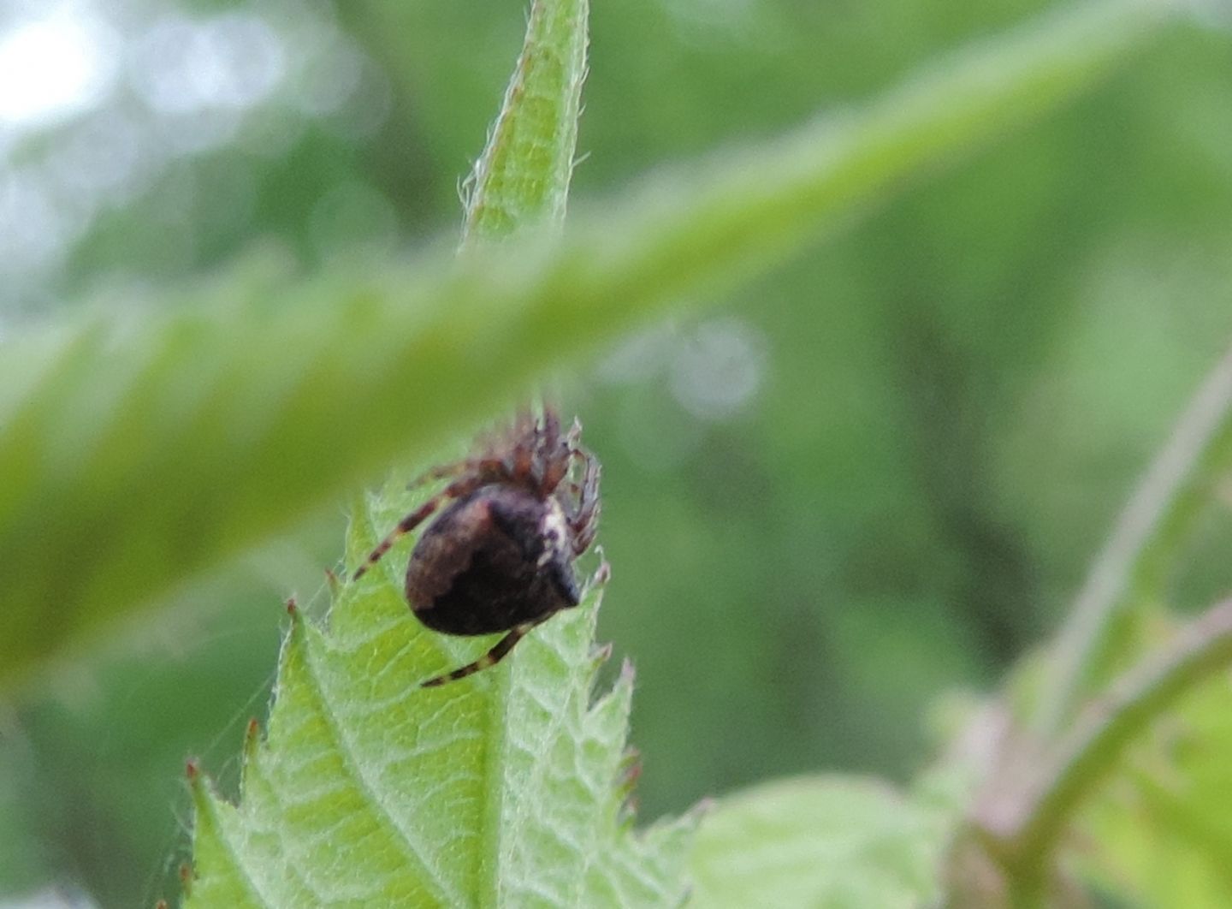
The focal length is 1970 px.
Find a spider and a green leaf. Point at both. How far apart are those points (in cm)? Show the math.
Spider: pixel (500, 536), depth: about 7.8 cm
Green leaf: pixel (434, 771), depth: about 5.6 cm
Gap across the image: about 0.6 cm
Depth gap = 7.8 - 5.6 = 2.2 cm
Total distance = sqrt(gap across the image^2 + depth gap^2) = sqrt(0.6^2 + 2.2^2) = 2.3 cm
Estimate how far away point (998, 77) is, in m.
0.035
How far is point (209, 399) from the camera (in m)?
0.033
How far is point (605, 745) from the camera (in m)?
0.061
